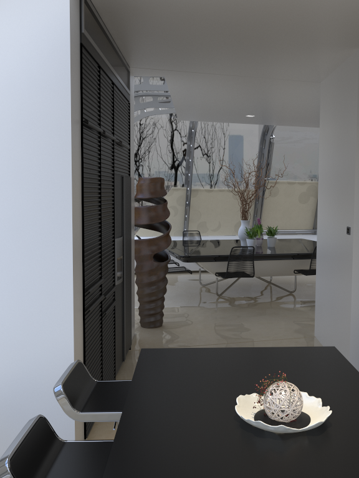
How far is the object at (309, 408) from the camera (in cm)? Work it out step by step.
Edges: (237, 414), (331, 411)
True size ≈ 33.4 cm
Size in pixels = √((331 - 237)² + (414 - 411)²) = 94 px
Focal length ≈ 550 px
Distance = focal length × true size / size in pixels = 550 × 33.4 / 94 = 195.4 cm
